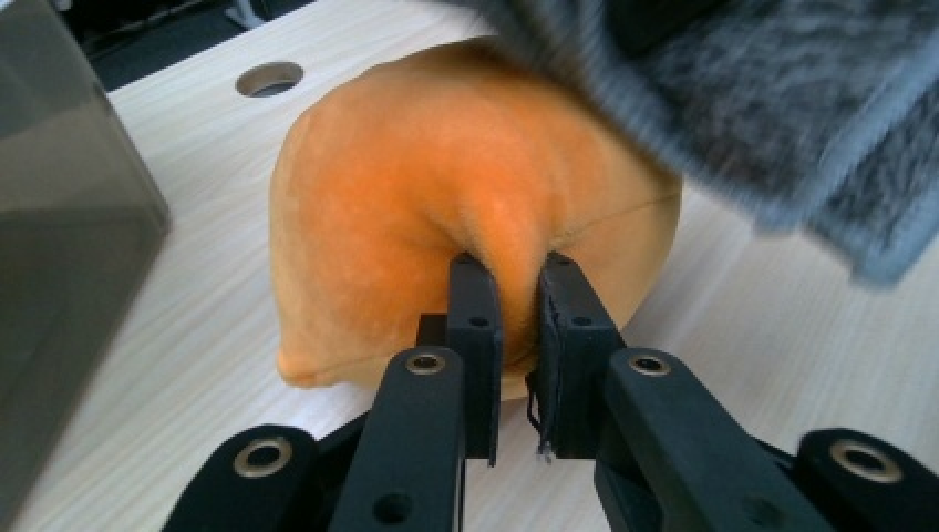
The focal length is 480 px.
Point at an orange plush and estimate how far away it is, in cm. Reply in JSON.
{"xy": [448, 160], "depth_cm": 10.7}
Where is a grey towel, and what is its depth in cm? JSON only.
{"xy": [780, 100], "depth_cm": 8.7}
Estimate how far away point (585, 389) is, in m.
0.079
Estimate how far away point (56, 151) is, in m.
0.181
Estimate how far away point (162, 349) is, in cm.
21.0
